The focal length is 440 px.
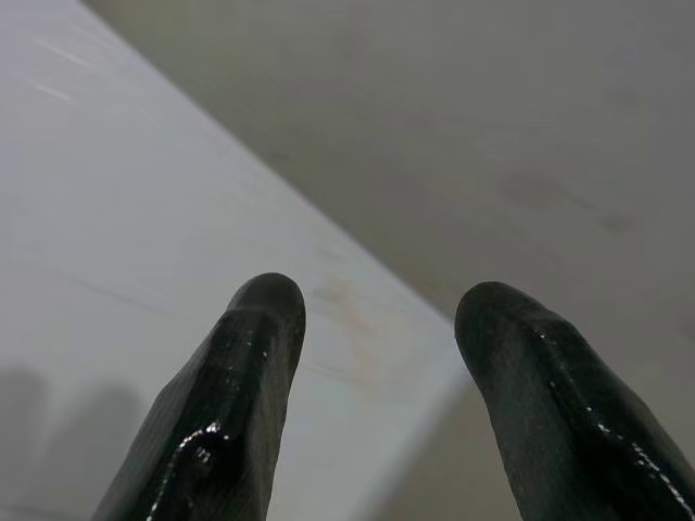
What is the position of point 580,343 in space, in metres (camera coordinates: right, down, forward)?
(0.037, 0.014, 0.071)

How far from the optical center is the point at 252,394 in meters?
0.062

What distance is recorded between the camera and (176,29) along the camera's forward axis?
0.932 m

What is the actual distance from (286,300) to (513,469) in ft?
0.171

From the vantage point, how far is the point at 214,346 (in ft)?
0.222

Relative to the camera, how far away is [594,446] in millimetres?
58

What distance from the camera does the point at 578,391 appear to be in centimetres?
6.3

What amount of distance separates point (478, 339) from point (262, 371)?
48 millimetres

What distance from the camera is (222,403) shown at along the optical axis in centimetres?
6.0

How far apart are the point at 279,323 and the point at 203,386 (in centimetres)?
1.9

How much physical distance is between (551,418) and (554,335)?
0.045 feet

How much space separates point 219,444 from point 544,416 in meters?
0.047

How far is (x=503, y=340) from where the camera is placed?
3.19 inches

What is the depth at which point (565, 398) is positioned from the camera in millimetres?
63

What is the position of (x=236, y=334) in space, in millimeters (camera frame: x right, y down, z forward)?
(-18, 12, 70)

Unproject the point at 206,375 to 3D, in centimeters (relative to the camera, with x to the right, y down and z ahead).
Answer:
(-2.1, 1.6, 6.3)

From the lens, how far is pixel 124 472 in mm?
58
